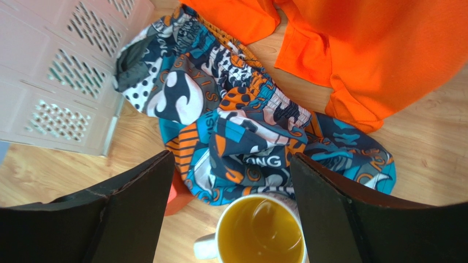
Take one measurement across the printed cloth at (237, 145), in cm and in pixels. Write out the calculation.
True span ≈ 18.7 cm
Edges: (199, 199), (279, 88)
Apparent span = √((279 − 199)² + (199 − 88)²) = 137 px
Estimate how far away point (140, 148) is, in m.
0.439
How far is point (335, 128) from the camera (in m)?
0.300
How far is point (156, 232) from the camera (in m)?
0.122
